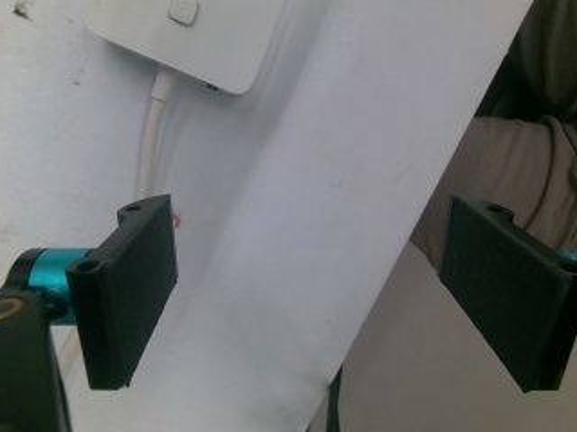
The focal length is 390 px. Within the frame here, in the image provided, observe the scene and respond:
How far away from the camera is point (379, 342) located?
1024mm

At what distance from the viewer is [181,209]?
9.22 inches

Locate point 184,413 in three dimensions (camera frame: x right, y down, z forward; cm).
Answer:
(-7.3, 13.9, 27.2)

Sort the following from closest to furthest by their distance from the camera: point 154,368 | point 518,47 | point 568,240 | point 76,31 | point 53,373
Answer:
point 53,373 → point 76,31 → point 154,368 → point 568,240 → point 518,47

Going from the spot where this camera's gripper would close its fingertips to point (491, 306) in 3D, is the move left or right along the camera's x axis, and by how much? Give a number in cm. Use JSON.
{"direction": "right", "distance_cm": 4.1}

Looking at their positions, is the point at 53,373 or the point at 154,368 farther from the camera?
the point at 154,368

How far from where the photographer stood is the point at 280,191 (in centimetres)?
23.9

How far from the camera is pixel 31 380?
50mm

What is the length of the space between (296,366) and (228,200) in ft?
0.416

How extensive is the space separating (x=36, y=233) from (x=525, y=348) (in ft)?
0.811

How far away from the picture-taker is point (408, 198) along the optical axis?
0.250m

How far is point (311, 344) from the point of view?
269 millimetres

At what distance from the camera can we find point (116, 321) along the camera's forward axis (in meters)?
0.075

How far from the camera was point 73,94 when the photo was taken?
0.688ft

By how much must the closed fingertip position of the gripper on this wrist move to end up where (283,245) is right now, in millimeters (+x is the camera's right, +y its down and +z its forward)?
(-9, 12, 135)

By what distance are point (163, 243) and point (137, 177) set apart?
0.130 m

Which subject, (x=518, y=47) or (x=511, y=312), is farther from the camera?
(x=518, y=47)

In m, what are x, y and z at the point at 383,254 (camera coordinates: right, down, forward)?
(0.061, 0.025, 0.257)

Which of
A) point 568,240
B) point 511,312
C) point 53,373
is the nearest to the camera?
point 53,373

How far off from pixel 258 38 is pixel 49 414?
0.592 feet

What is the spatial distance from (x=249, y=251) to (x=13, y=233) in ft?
0.465

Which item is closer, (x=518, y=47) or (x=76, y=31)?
(x=76, y=31)

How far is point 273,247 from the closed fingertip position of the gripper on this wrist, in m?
0.136

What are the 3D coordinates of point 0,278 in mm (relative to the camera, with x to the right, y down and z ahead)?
(-177, 38, 231)

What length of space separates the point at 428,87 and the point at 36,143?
22.8 cm

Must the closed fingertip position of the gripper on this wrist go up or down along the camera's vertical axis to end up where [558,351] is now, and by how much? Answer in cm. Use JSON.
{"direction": "down", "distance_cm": 2.0}

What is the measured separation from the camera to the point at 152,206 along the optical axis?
102mm
